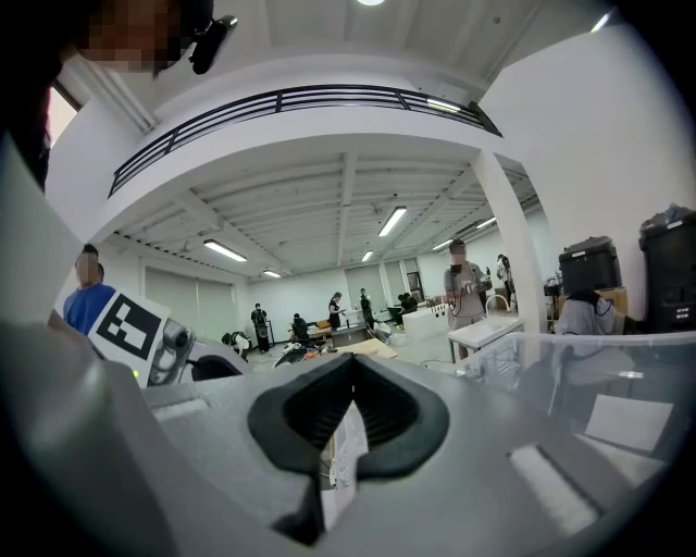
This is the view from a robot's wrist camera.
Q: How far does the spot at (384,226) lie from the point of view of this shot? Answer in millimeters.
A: Somewhere near 3139 millimeters.
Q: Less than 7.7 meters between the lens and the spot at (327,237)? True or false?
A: true
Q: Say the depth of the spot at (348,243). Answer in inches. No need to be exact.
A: That's 171 inches.
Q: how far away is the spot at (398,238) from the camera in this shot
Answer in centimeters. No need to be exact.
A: It's roughly 459 centimeters from the lens.
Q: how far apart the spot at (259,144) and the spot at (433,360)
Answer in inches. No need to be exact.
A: It's about 143 inches.
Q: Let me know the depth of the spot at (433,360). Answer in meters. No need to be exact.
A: It's 2.48 meters away.
